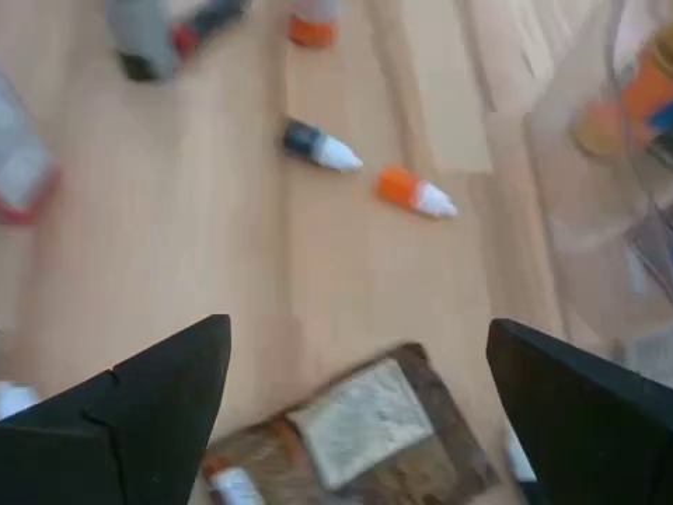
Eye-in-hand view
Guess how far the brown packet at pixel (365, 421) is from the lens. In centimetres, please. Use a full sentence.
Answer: Looking through the camera, the brown packet at pixel (365, 421) is about 22.6 cm away.
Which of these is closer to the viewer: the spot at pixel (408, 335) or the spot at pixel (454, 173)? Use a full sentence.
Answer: In the comparison between the spot at pixel (408, 335) and the spot at pixel (454, 173), the closer to the camera is the spot at pixel (408, 335).
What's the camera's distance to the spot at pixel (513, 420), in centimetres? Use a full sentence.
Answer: The depth of the spot at pixel (513, 420) is 9.5 cm.
